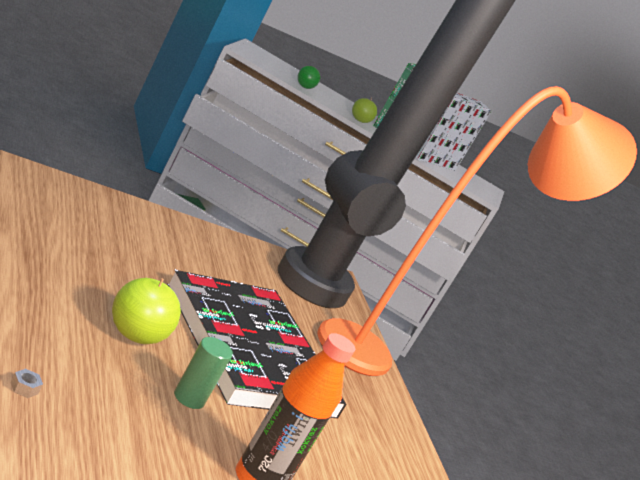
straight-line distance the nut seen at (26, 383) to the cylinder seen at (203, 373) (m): 0.2
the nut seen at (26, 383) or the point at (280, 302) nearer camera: nut seen at (26, 383)
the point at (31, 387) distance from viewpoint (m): 1.1
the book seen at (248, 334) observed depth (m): 1.4
